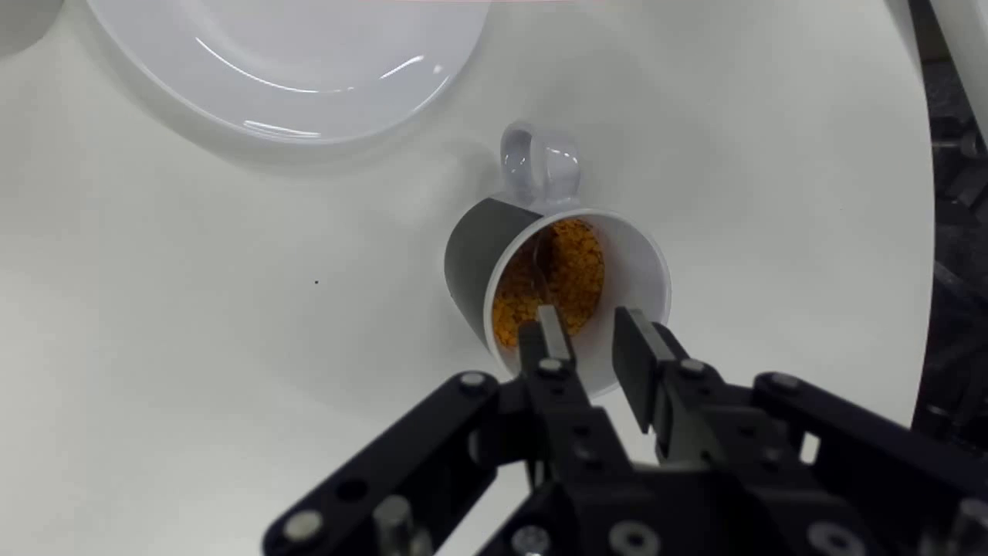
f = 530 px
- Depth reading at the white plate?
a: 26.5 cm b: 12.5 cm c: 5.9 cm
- a
